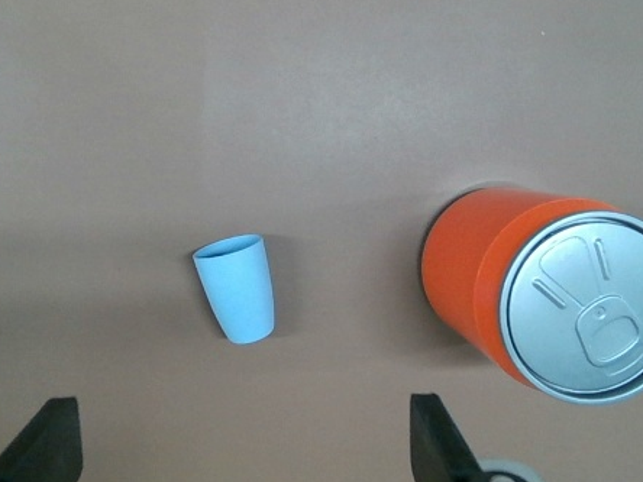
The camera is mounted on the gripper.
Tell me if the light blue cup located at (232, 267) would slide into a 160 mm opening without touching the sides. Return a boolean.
true
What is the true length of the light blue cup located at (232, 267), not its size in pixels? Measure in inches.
~4.7 in
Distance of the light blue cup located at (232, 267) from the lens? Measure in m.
~0.589 m
